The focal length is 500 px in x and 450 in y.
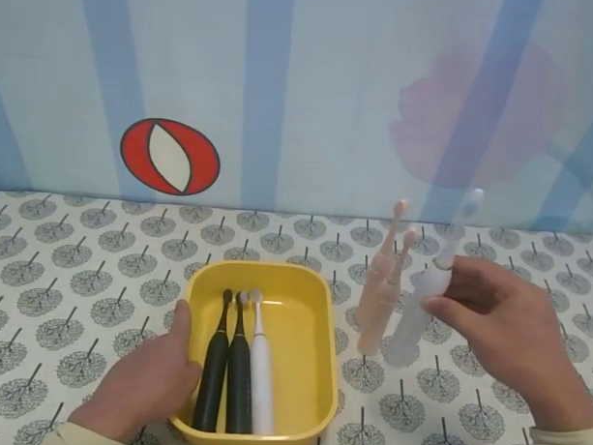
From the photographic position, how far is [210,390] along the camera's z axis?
19.78 inches

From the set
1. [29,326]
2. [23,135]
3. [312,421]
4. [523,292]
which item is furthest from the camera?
[23,135]

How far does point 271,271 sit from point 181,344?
0.632ft

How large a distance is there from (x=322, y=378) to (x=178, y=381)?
0.173 metres

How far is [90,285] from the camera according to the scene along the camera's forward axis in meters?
0.625

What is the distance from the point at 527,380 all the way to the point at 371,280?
8.80 inches

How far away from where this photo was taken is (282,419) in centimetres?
48.7

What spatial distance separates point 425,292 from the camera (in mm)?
411

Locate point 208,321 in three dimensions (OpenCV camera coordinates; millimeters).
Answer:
(-105, 133, 592)

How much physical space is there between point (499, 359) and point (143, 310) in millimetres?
414

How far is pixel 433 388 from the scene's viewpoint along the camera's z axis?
0.550 metres

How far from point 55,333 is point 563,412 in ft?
1.690

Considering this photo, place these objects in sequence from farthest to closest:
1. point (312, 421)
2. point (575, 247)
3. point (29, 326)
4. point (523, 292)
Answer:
1. point (575, 247)
2. point (29, 326)
3. point (312, 421)
4. point (523, 292)

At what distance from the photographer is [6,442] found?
0.457 m

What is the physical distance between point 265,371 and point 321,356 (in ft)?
0.233

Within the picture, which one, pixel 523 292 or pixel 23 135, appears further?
pixel 23 135

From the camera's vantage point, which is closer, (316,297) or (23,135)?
(316,297)

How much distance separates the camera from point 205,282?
1.932ft

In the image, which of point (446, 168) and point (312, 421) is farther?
point (446, 168)

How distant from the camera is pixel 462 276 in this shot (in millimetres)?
405

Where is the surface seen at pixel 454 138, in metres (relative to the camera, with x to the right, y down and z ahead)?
(0.222, -0.128, 0.710)

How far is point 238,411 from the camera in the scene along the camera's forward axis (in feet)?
1.591

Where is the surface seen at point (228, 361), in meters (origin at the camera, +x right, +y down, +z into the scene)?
(-0.073, 0.169, 0.534)
